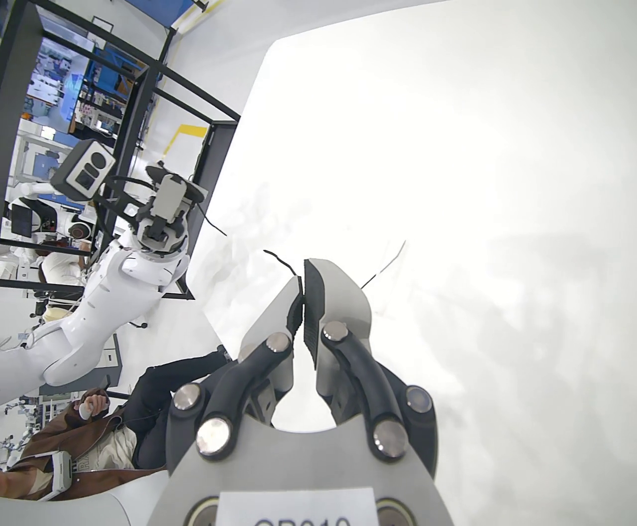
checking depth order, the short black strip at pixel [211, 223] or pixel [147, 498] nearer the camera? Tell me briefly. Answer: Pixel [147, 498], by the look of it.
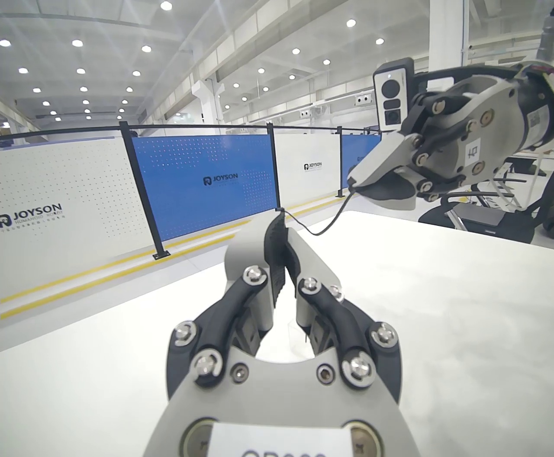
checking depth order, pixel [423, 278] or pixel [342, 58] nearer the camera? Tell me briefly. Answer: Pixel [423, 278], by the look of it.
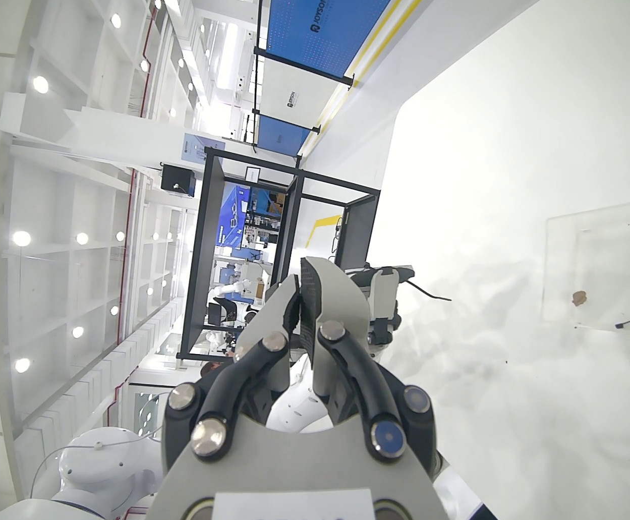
checking depth order, pixel [476, 407] or pixel [57, 221] nearer the camera? Tell me briefly. Answer: Pixel [476, 407], by the look of it.
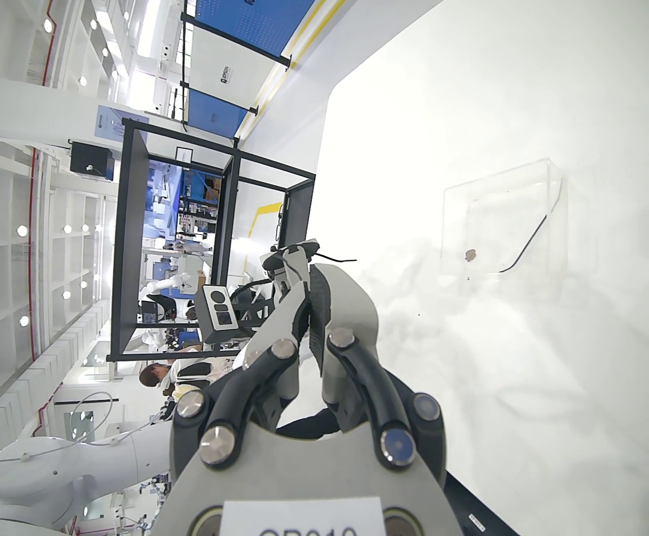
checking depth order, pixel [266, 62] or pixel [347, 516] nearer the camera? Tell me briefly. Answer: Pixel [347, 516], by the look of it.
